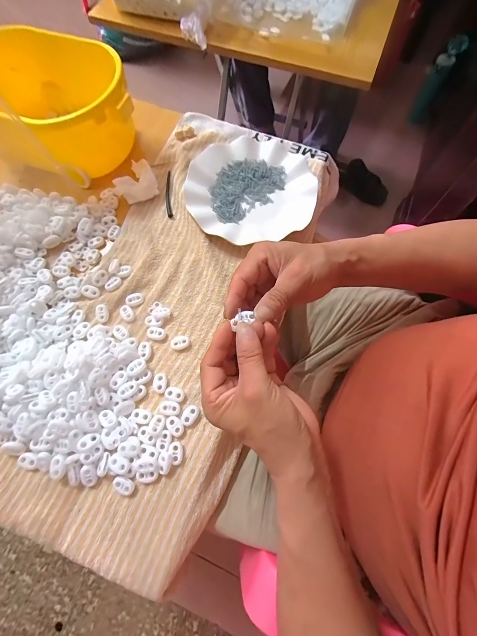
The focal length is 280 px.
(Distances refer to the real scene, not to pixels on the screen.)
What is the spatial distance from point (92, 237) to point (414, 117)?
1557mm

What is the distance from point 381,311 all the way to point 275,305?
8.16 inches

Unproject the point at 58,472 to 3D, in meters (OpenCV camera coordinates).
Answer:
(-0.182, 0.156, 0.286)

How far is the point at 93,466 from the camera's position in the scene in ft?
0.949

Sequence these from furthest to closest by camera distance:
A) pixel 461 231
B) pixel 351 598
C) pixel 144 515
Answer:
pixel 461 231 → pixel 144 515 → pixel 351 598

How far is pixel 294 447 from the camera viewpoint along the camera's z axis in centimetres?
21.7

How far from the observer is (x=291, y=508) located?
8.62 inches

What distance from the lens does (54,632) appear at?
63.9 cm

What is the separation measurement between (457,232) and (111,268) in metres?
0.418

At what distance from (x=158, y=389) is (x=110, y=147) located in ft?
1.092

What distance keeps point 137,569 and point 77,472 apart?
10.8cm

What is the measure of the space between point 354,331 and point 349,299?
0.155ft

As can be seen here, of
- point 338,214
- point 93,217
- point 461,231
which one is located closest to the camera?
point 461,231

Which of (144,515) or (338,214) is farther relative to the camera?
(338,214)

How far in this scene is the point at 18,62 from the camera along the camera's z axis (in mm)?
420

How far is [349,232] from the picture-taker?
3.531 ft

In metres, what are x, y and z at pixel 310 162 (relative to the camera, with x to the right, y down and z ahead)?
(0.110, -0.237, 0.432)

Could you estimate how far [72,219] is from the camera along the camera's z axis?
1.254 ft

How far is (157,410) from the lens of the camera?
31.5cm

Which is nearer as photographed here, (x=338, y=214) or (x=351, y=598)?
(x=351, y=598)

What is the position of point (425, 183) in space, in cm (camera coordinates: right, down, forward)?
(58.4, -41.9, 88.4)

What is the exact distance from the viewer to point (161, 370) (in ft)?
1.087

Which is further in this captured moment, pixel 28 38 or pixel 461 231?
pixel 28 38
